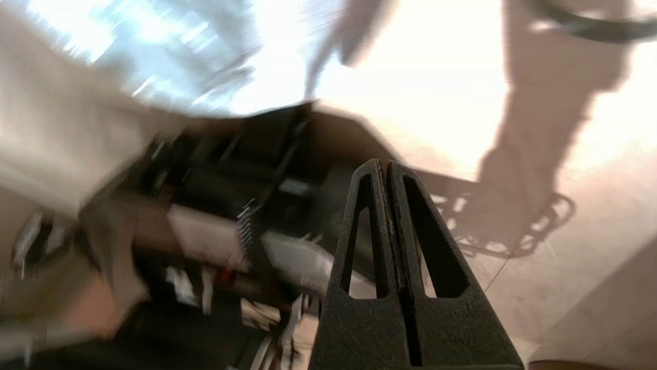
### the camera and the point at (209,84) more than 120 millimetres apart?
[A] Yes
[B] No
[A]

### What distance separates the point at (397,139) from the camera?
[A] 370 millimetres
[B] 601 millimetres
[C] 227 millimetres
[D] 977 millimetres
[B]

### How far from the camera would you say the point at (397,18) is?
[A] 975 millimetres
[B] 109 millimetres
[C] 469 millimetres
[D] 226 millimetres
[C]

### What's the distance from my viewpoint to the point at (468,206)?
[A] 657 millimetres
[B] 342 millimetres
[A]

### how far is it the point at (397,139) to the point at (209,84)
[A] 1251 millimetres
[B] 559 millimetres
[C] 374 millimetres
[D] 836 millimetres
[C]

### What's nearer the camera in this picture, the point at (280,177) or the point at (610,230)?
[A] the point at (280,177)
[B] the point at (610,230)
[A]

### distance from camera to the point at (293,182)?
[A] 273 millimetres
[B] 487 millimetres
[B]

### Please estimate how far the point at (468,206) lies from the point at (280,177).
[A] 819 millimetres
[B] 526 millimetres
[C] 338 millimetres
[D] 1274 millimetres
[C]

